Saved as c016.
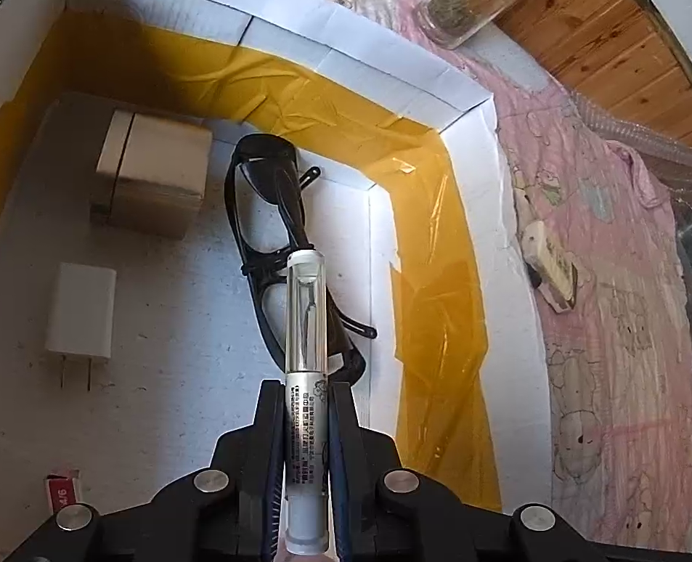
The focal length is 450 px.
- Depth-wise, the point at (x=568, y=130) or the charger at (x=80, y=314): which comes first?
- The charger at (x=80, y=314).
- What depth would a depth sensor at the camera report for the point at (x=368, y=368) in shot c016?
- 0.265 m.
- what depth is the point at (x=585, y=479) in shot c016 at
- 0.363 m.
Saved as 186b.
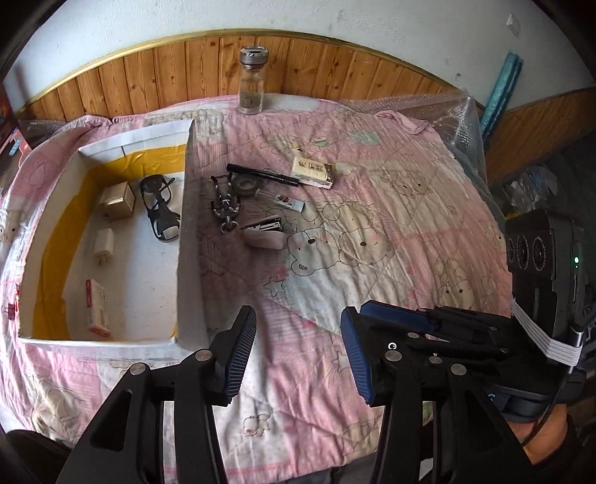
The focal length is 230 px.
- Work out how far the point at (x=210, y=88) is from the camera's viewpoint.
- 0.490 m.
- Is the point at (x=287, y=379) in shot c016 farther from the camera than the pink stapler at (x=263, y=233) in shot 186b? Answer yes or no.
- No.
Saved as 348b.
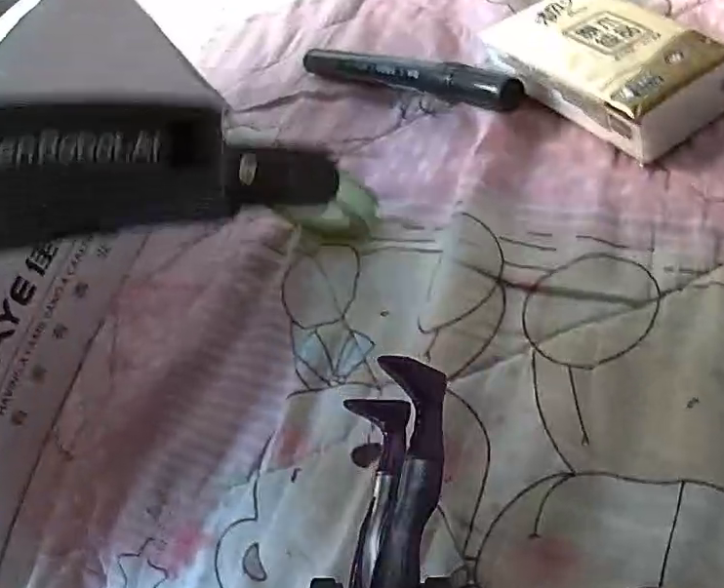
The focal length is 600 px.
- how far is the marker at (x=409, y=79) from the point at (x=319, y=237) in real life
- 0.076 m.
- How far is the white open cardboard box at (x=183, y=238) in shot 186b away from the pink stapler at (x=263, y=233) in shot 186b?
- 0.137 m.
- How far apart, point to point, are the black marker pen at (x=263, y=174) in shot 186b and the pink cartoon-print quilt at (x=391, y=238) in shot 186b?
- 0.250 m.
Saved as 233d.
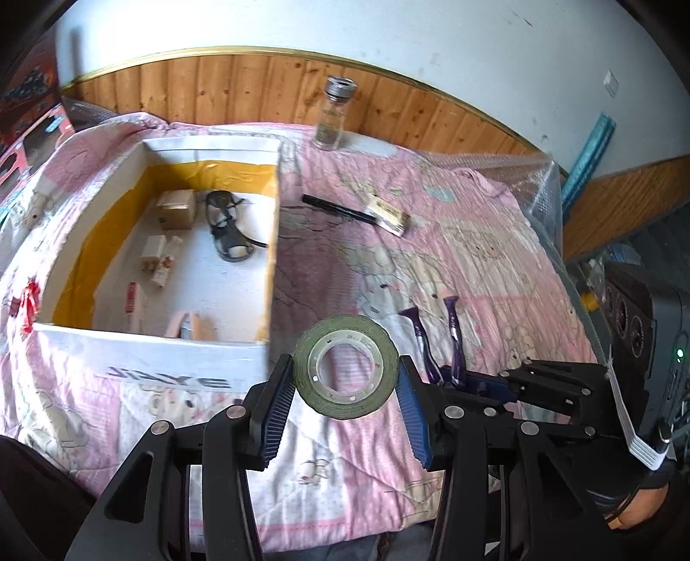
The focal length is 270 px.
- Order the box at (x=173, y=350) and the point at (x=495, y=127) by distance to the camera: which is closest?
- The box at (x=173, y=350).
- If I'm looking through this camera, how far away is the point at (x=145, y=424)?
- 0.190 m.
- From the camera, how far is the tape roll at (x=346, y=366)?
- 0.296 m.
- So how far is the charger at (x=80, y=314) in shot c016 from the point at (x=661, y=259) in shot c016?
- 0.865 m.
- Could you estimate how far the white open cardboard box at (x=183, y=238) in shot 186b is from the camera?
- 0.186 m.
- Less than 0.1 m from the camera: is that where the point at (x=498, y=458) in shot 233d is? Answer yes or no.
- Yes.
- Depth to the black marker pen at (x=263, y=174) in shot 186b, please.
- 0.382 m.
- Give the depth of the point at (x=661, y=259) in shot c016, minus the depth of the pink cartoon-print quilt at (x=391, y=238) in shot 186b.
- 0.300 m.
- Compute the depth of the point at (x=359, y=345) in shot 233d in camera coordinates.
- 0.119 m.
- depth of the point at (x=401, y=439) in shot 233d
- 0.259 m.
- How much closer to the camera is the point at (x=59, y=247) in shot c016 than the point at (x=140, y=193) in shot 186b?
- 0.138 m.
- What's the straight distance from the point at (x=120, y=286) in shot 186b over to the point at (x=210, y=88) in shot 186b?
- 0.563 m.
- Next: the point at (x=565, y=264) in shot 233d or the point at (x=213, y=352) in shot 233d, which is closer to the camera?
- The point at (x=213, y=352) in shot 233d.
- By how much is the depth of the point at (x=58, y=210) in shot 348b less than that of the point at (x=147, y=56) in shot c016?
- 0.094 m.
